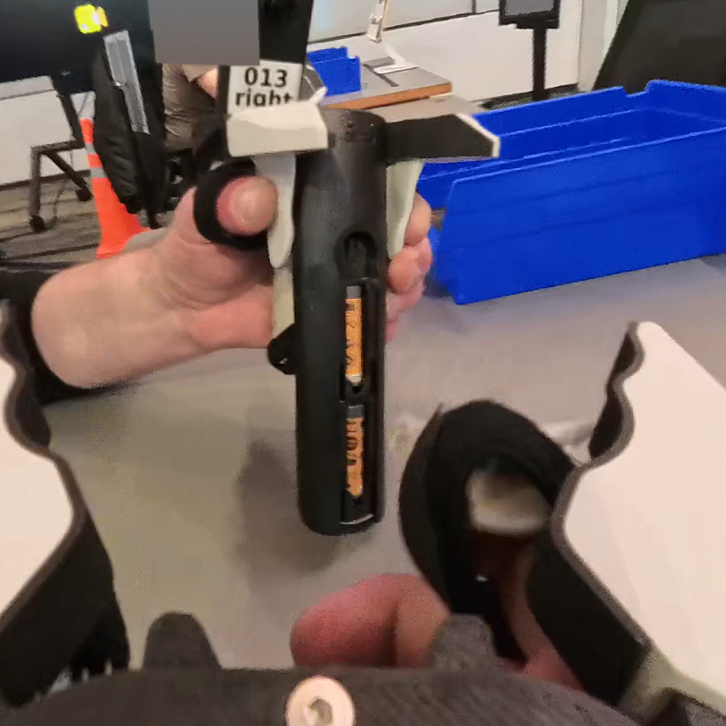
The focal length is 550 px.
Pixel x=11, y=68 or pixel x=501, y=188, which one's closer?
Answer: pixel x=501, y=188
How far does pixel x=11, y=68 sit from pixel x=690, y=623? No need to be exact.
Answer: 4.34m
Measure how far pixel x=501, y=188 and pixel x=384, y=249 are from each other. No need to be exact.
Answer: 0.20m
